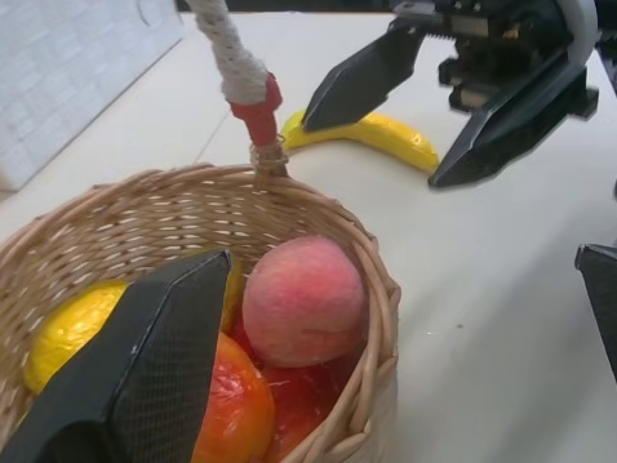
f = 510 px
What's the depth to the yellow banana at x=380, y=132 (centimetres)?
That's 44.1cm.
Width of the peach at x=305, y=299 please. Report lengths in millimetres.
54mm wide.
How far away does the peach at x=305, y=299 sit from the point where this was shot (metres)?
Its depth is about 0.210m.
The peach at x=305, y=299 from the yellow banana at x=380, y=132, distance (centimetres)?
Looks like 26.2cm.
